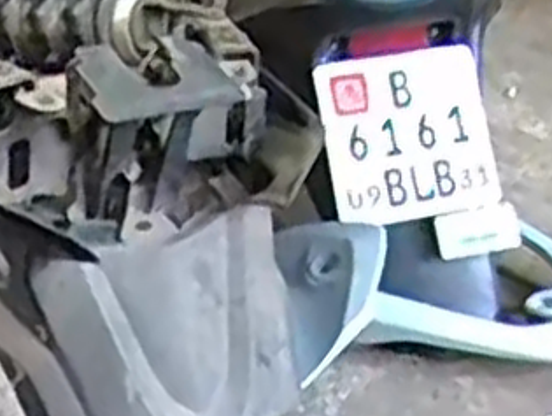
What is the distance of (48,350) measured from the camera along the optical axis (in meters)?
0.634

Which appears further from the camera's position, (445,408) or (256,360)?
(445,408)

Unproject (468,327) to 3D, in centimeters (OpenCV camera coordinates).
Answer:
(18.5, 11.5, 110.6)

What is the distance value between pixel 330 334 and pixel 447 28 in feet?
1.119

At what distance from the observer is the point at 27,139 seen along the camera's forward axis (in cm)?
62.9

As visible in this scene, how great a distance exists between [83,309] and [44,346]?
0.028 meters

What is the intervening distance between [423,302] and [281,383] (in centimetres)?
42.1

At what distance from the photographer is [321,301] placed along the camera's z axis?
1.069 metres

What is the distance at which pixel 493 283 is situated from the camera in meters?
1.176

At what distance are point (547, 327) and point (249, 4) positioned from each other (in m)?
0.448

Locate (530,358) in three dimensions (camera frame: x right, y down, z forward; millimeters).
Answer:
(255, 152, 1149)

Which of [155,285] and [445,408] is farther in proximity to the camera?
[445,408]

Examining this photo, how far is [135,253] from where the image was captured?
2.149 ft

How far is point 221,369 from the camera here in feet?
2.217

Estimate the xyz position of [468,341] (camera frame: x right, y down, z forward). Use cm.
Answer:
(18.6, 12.9, 111.3)

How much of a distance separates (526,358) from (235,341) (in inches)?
21.61

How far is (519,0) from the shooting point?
2.069 metres

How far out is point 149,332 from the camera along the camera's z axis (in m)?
0.656

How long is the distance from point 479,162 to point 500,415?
252mm

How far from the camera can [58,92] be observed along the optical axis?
625mm
